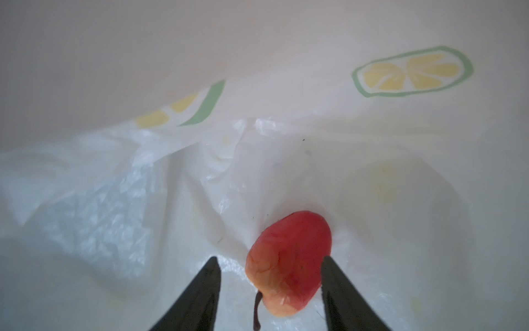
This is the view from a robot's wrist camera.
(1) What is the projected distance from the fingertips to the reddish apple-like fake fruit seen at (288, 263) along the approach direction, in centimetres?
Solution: The reddish apple-like fake fruit seen at (288, 263): 2.5 cm.
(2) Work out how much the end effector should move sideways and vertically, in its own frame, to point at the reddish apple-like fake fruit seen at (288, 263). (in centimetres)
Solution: The alignment correction needed for the reddish apple-like fake fruit seen at (288, 263) in the gripper's frame is 1.5 cm right and 3.4 cm down.
